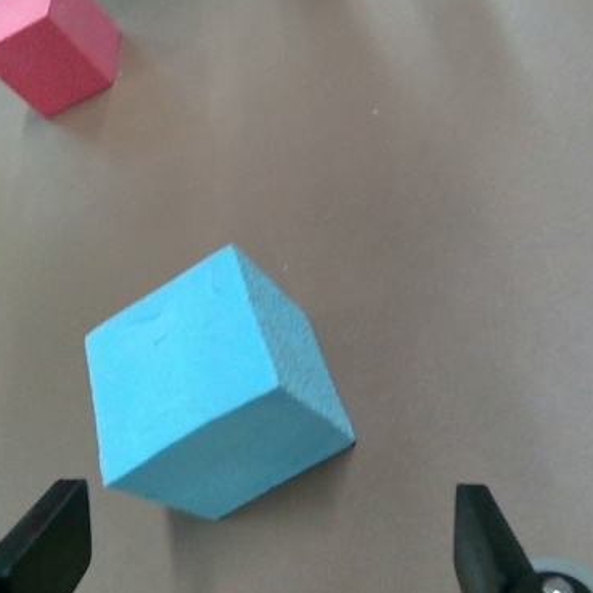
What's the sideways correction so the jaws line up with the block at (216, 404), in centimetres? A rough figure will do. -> left 2 centimetres
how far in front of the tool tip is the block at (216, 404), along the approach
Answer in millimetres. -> 19 millimetres
